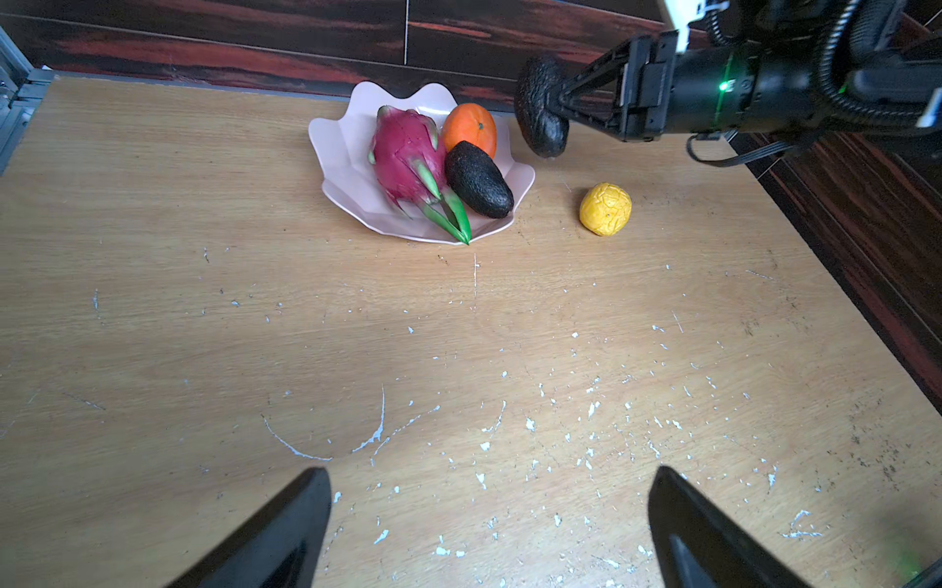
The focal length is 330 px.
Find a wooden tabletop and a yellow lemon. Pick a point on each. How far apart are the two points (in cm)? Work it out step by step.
Wooden tabletop: at (459, 356), depth ~ 34.0 cm
Yellow lemon: at (605, 208), depth ~ 43.7 cm
Offset in the image plane ~ 25.1 cm
Depth offset = 43.7 - 34.0 = 9.7 cm
Total distance = sqrt(offset in the image plane**2 + depth offset**2) = sqrt(25.1**2 + 9.7**2) = 26.9 cm
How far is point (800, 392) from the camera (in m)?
0.436
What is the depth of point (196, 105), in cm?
41.4
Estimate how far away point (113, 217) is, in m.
0.321
